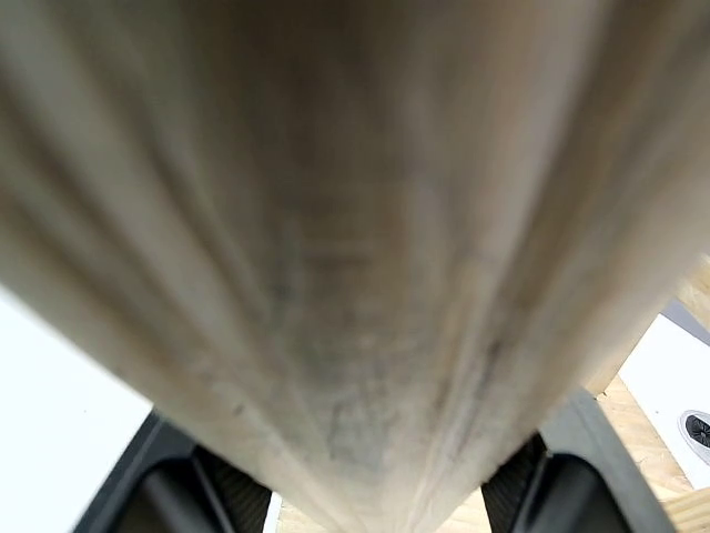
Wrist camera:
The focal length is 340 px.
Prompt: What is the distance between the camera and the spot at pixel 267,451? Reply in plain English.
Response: The z-distance from the camera to the spot at pixel 267,451 is 6.2 centimetres.

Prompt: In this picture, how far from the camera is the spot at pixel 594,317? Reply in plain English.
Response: The z-distance from the camera to the spot at pixel 594,317 is 5.6 centimetres.

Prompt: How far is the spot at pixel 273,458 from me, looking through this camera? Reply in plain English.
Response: By my estimate, the spot at pixel 273,458 is 6.3 centimetres from the camera.

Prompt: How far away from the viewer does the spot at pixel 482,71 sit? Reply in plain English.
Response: The photo places the spot at pixel 482,71 at a depth of 3.8 centimetres.

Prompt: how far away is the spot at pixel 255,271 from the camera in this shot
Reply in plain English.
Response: Looking through the camera, the spot at pixel 255,271 is about 4.7 centimetres away.

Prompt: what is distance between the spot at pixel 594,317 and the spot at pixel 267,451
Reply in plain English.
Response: Between the spot at pixel 594,317 and the spot at pixel 267,451, the distance is 6.1 centimetres.

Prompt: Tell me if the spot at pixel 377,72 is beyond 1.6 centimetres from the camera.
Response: Yes.

